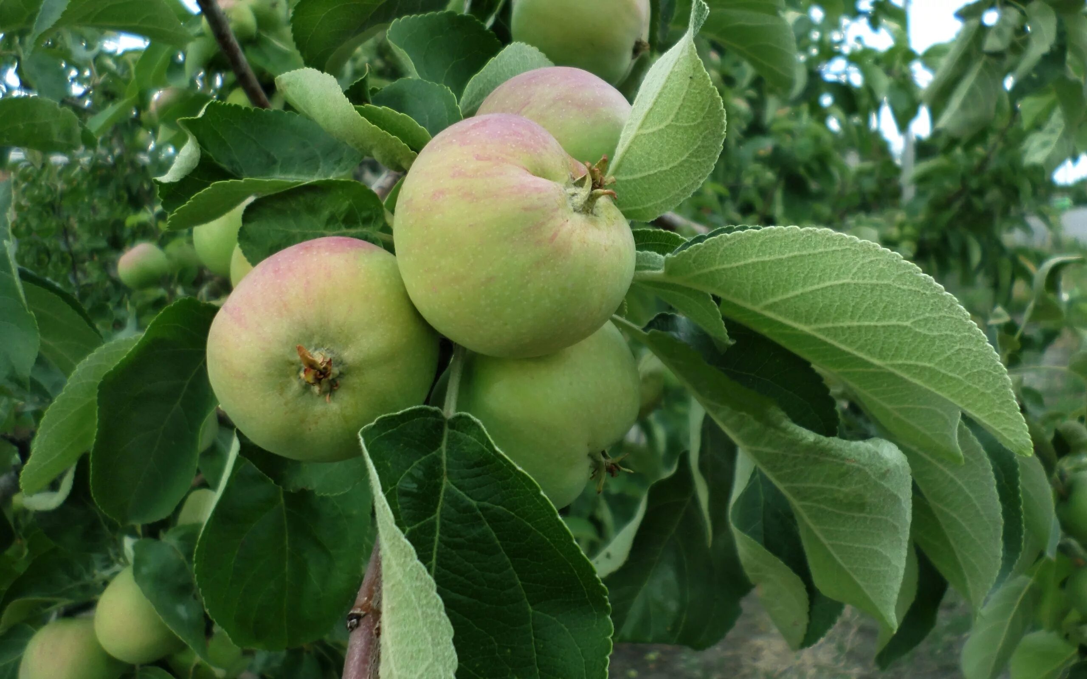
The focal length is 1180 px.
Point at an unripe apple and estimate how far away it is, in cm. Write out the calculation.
Position in the image: (509, 239)
Edges: (426, 146), (591, 332)
Span in the image = sqrt((591 - 426)^2 + (332 - 146)^2) = 249 px
Actual span ≈ 5.7 cm
Distance = focal length * actual span / span in the image = 1180 * 5.7 / 249 = 27.0 cm
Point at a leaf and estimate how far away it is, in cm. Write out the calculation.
Position in the image: (848, 325)
Edges: (698, 243), (1031, 442)
Span in the image = sqrt((1031 - 698)^2 + (442 - 243)^2) = 388 px
Actual span ≈ 9.2 cm
Distance = focal length * actual span / span in the image = 1180 * 9.2 / 388 = 28.0 cm
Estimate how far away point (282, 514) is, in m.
0.37
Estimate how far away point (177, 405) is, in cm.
34.7
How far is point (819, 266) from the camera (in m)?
0.28
